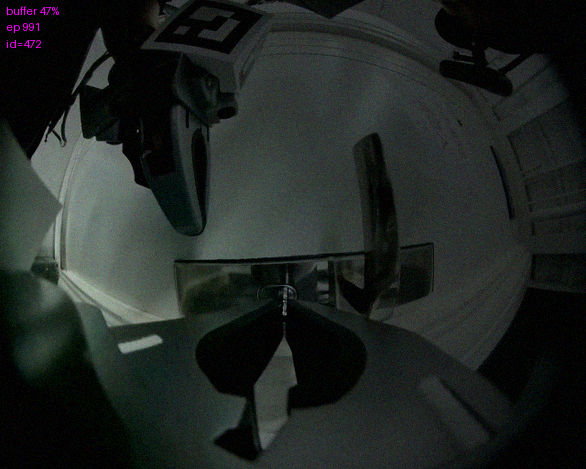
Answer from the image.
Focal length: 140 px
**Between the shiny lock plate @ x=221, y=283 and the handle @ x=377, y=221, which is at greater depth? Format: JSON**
{"estimate": "shiny lock plate"}

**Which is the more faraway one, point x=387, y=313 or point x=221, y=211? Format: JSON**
{"estimate": "point x=221, y=211"}

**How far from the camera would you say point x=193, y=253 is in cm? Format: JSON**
{"estimate_cm": 14.1}

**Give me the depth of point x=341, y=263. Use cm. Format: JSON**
{"estimate_cm": 12.8}

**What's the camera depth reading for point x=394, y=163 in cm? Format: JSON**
{"estimate_cm": 15.1}

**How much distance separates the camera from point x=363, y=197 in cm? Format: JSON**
{"estimate_cm": 9.0}

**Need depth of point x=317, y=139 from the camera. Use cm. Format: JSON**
{"estimate_cm": 15.4}

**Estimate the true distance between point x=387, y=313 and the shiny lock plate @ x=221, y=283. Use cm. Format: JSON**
{"estimate_cm": 14.7}

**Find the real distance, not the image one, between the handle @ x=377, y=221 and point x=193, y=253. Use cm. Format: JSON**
{"estimate_cm": 18.3}

